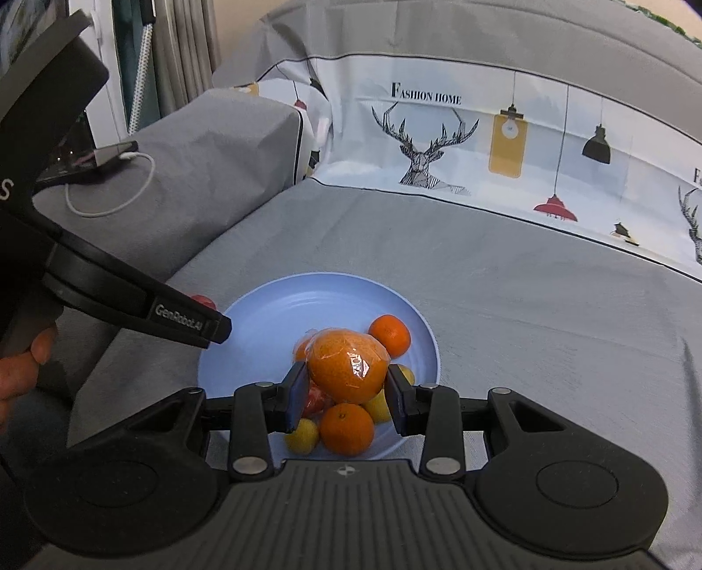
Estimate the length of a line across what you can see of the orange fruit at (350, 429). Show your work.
Real size ≈ 3.7 cm
Edges: (319, 429), (374, 429)
Size in the image = 374 - 319 = 55 px
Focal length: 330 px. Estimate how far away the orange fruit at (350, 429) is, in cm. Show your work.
Depth = focal length * real size / size in the image = 330 * 3.7 / 55 = 22.2 cm
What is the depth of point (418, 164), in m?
0.556
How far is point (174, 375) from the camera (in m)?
0.265
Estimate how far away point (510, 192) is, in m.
0.494
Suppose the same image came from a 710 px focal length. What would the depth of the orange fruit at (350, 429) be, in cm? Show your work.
Depth = focal length * real size / size in the image = 710 * 3.7 / 55 = 47.8 cm
